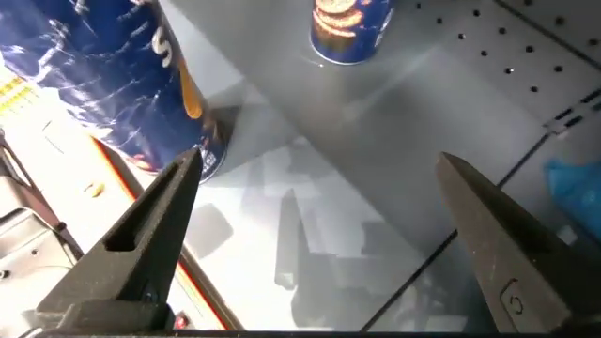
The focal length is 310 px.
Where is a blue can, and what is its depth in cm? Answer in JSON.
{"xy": [351, 22], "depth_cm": 24.1}
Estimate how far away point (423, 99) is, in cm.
27.2
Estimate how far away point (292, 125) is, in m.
0.264
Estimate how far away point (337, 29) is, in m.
0.251
